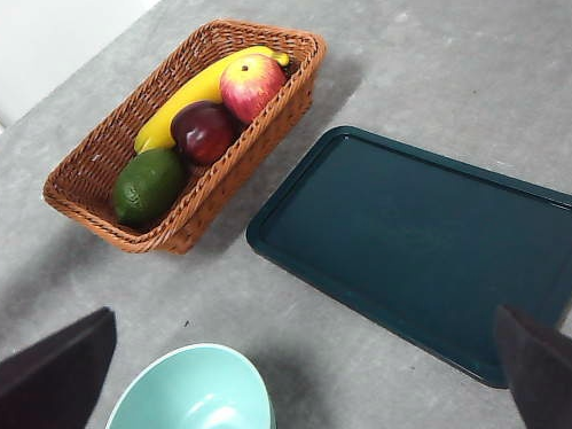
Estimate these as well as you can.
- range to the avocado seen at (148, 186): 49.7 cm
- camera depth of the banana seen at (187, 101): 56.3 cm
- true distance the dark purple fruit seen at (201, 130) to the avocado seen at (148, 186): 7.5 cm
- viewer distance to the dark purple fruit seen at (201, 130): 51.3 cm
